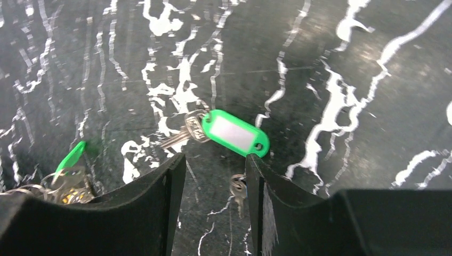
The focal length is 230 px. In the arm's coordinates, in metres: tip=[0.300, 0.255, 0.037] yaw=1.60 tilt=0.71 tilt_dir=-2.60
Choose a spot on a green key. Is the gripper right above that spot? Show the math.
Green key: at (228, 130)
Spot straight below the gripper: (224, 148)
Gap right in the image ≈ 0.002 m
Gap up in the image ≈ 0.014 m
Image right, in the arm's axes = (cos(yaw), sin(yaw)) = (cos(1.60), sin(1.60)) = (-0.029, 1.000)
Image up, in the arm's axes = (-sin(yaw), cos(yaw)) = (-1.000, -0.029)
Move = gap right * image right + gap up * image up = 0.002 * (-0.029, 1.000) + 0.014 * (-1.000, -0.029) = (-0.014, 0.002) m
New position = tip + move = (0.300, 0.255) + (-0.014, 0.002) = (0.286, 0.257) m
Distance to move = sqrt((-0.014)^2 + 0.002^2) = 0.014 m
Lined up (within 0.02 m)? 0.014 < 0.02, so yes
